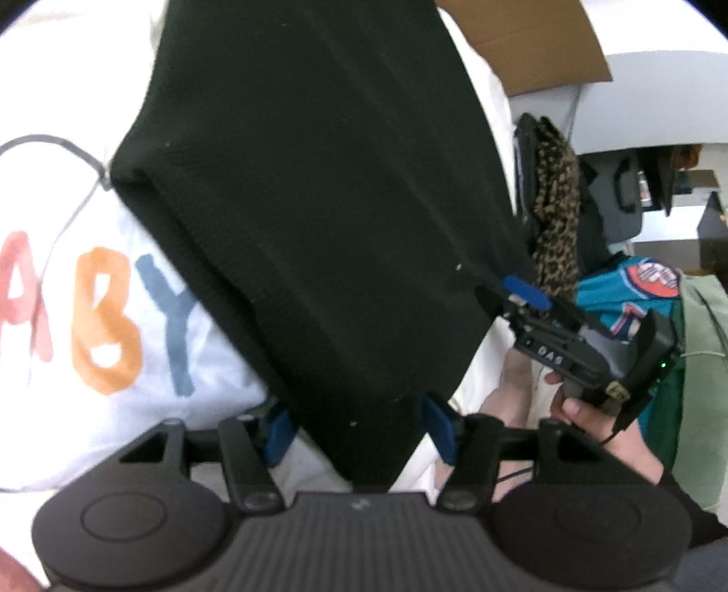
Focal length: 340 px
distance camera to the skirt at pixel (328, 218) (cm): 14
farther target (the spot at (106, 289), the spot at (289, 179)): spot at (289, 179)
depth reading for the spot at (125, 302) (cm): 10
the spot at (335, 546)/the spot at (358, 301) farther from lens: spot at (358, 301)
